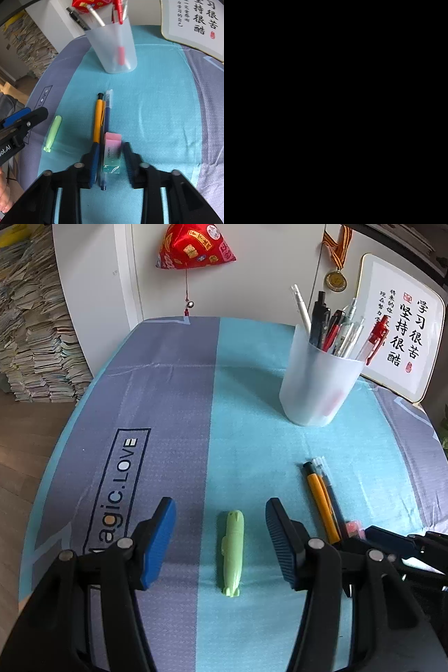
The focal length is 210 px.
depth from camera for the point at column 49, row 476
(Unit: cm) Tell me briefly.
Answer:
17.1 cm, roughly.
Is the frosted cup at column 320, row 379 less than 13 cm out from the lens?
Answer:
no
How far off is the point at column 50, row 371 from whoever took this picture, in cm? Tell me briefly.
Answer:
Estimated at 76.3 cm.
